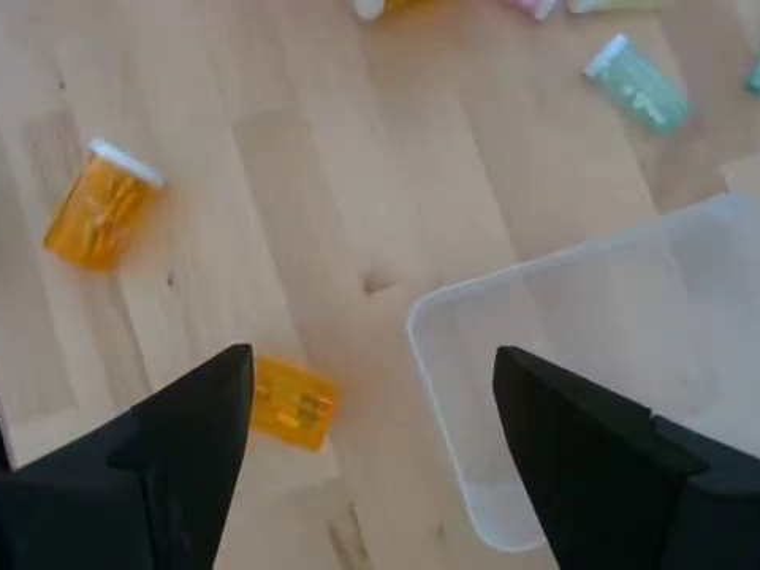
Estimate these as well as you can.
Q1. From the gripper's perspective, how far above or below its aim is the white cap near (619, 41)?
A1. 0.086 m up

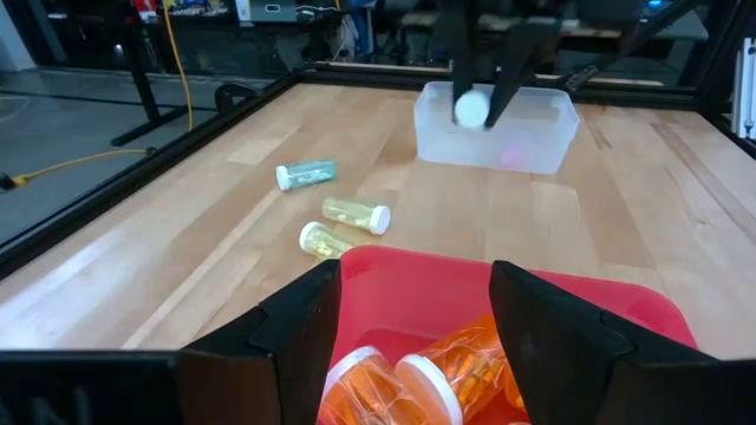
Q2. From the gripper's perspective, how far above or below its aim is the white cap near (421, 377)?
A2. 0.082 m down

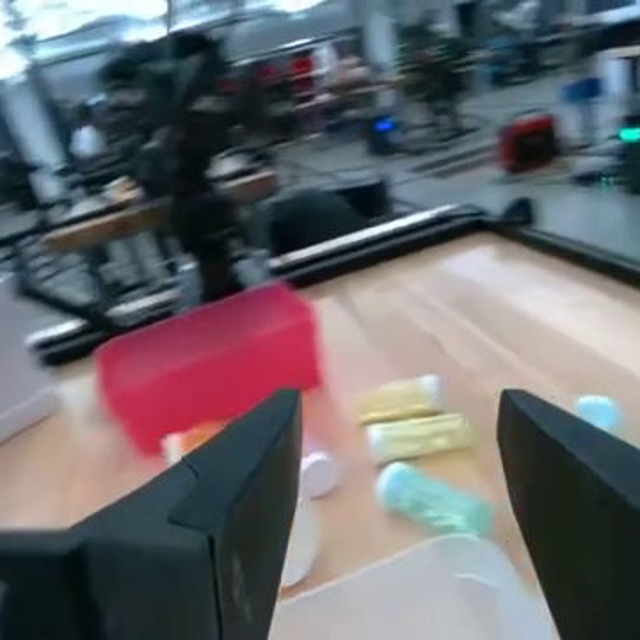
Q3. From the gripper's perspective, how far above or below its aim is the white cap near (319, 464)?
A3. 0.156 m down

